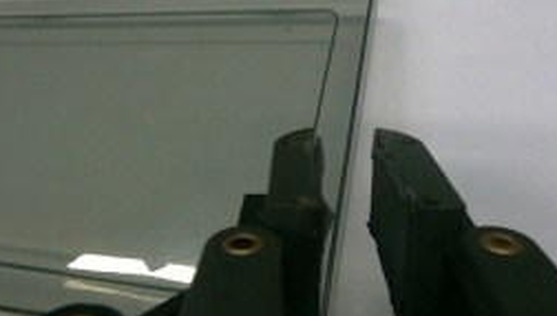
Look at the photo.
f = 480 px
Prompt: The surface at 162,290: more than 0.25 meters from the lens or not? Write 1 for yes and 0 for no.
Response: 0

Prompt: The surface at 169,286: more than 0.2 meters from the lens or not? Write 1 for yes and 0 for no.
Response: 0

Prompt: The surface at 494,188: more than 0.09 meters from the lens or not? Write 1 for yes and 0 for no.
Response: 1

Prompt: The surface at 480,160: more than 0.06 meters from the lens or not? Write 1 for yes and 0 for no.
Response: 1

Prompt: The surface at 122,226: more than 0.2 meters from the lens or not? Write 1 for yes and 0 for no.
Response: 0

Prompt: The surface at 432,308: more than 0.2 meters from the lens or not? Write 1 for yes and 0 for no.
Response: 0

